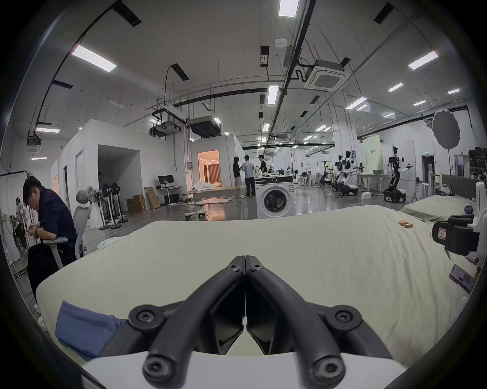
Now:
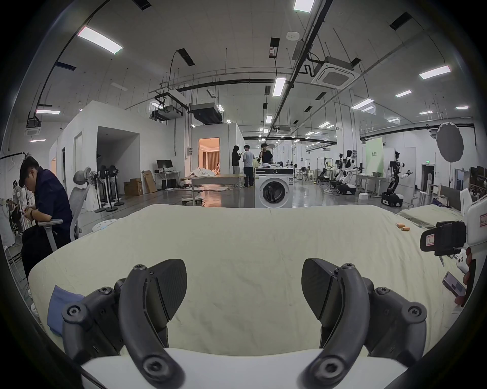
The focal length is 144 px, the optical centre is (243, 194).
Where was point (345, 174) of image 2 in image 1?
[345, 175]
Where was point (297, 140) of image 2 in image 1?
[296, 146]
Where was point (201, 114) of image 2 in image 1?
[198, 128]
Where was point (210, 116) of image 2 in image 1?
[208, 129]
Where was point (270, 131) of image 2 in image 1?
[268, 139]
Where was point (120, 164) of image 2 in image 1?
[122, 181]
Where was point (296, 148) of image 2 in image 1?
[295, 154]
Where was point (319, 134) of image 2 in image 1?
[317, 137]
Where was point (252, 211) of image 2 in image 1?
[252, 223]
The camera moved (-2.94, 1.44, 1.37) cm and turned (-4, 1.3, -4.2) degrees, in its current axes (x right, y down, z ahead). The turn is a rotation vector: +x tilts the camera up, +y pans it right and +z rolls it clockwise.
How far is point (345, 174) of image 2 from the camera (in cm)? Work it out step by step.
Match in image 1: (345, 175)
Lens distortion: too large to triangulate
Estimated depth ≈ 432.7 cm
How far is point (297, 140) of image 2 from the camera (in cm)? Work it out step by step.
Match in image 1: (296, 146)
Lens distortion: too large to triangulate
Estimated depth ≈ 742.4 cm
